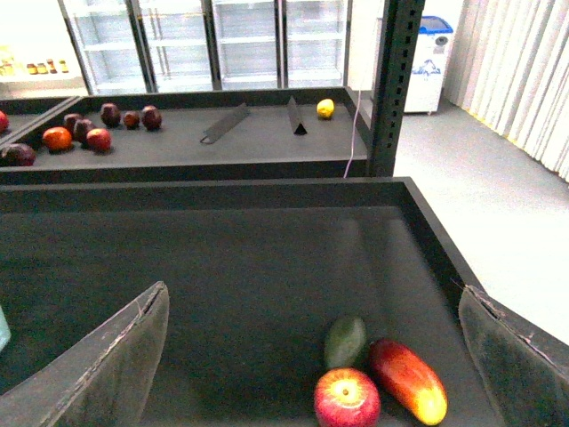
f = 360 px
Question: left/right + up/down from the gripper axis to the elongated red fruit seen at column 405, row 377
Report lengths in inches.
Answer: Right by 5.8 inches / down by 13.1 inches

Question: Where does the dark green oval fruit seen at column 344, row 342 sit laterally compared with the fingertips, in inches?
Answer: Right by 3.0 inches

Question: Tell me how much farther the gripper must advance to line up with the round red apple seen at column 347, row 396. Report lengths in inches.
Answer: 7.1 inches

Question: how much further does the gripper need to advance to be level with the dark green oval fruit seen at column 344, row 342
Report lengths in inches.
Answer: 10.7 inches

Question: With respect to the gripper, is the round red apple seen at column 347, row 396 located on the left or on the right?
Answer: Right

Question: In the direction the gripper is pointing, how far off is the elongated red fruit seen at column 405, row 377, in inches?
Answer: 8.4 inches

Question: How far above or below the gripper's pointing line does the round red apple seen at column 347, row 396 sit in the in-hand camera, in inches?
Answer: Down by 12.7 inches

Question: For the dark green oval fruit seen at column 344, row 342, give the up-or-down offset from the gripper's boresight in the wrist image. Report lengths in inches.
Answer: Down by 13.2 inches

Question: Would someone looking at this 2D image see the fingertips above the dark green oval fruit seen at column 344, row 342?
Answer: Yes

